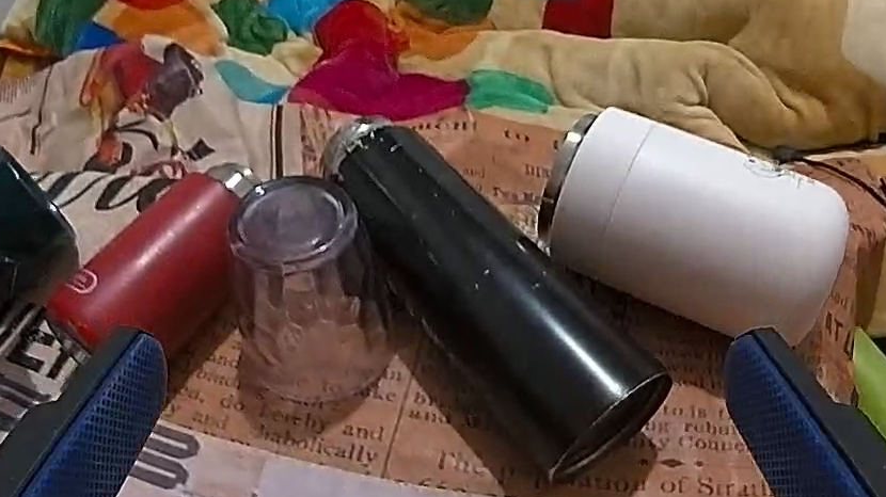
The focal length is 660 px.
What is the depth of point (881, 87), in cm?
54.6
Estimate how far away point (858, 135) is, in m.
0.566
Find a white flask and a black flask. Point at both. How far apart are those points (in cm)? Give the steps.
White flask: at (686, 236), depth ≈ 27.0 cm
Black flask: at (494, 289), depth ≈ 25.7 cm
Difference in the image plane ≈ 8.7 cm
Depth difference = 27.0 - 25.7 = 1.3 cm
Distance = √(difference in the image plane² + depth difference²) = √(8.7² + 1.3²) = 8.8 cm
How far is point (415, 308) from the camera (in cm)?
28.2
